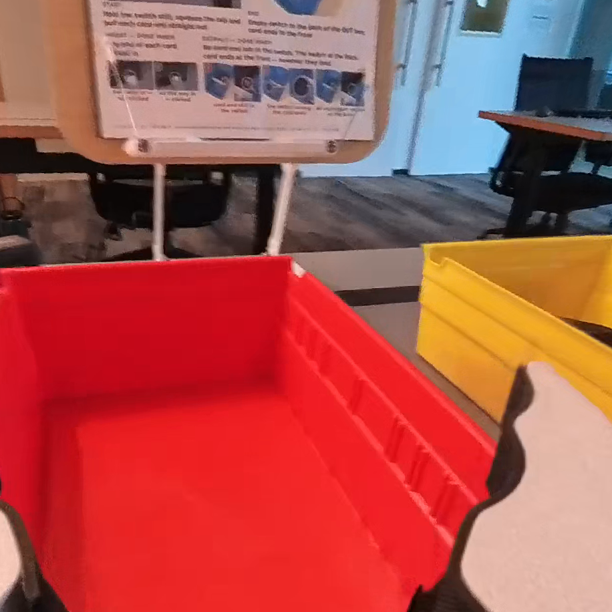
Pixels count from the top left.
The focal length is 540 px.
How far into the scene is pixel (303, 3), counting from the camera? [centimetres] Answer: Approx. 56.9 cm
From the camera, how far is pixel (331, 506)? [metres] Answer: Approx. 0.318 m
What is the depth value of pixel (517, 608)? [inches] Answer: Approx. 2.5 in
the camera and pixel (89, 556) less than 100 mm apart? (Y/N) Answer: N
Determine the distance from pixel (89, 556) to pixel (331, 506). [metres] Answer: Approx. 0.144 m
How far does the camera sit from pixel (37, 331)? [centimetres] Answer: Approx. 36.8 cm
